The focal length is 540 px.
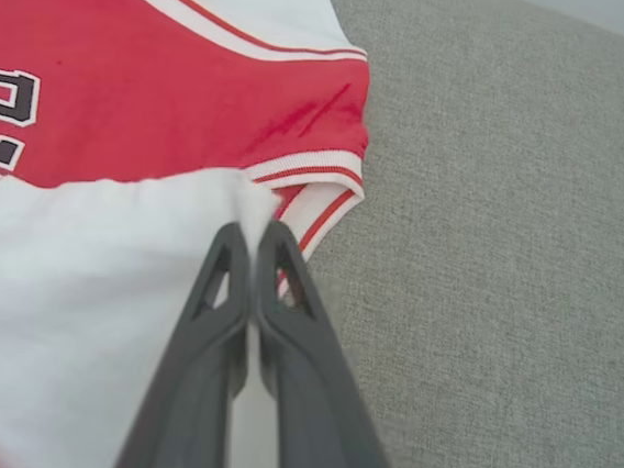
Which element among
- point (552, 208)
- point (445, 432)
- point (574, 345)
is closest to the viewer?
point (445, 432)

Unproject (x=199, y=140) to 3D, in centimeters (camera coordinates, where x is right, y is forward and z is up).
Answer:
(-4.9, 22.9, 4.1)

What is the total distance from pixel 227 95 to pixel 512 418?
0.588ft

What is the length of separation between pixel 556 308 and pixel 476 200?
0.058 m

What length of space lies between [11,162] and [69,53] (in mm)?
61

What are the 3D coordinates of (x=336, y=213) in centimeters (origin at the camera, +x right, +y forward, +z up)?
(1.0, 23.0, 0.9)

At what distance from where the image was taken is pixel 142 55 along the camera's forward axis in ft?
0.784

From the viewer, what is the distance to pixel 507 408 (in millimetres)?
225

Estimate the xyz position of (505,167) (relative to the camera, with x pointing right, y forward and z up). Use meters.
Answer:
(0.097, 0.277, 0.034)

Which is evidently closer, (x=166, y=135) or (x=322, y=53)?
(x=166, y=135)

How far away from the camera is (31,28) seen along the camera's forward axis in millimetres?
228

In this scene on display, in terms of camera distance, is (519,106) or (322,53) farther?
(519,106)

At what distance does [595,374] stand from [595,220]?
8.0 centimetres

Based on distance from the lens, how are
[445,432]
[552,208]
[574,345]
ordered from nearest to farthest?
[445,432]
[574,345]
[552,208]

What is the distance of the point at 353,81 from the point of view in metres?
0.251

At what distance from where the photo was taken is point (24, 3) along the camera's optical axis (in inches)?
9.19

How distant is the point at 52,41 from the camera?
22.8cm

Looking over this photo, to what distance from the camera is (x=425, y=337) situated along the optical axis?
22.5 cm

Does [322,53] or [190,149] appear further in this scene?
[322,53]

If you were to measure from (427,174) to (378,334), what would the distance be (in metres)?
0.083

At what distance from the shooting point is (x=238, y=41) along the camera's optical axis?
254 millimetres

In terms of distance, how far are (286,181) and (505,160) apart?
4.89 inches

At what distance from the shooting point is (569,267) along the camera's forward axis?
264 mm
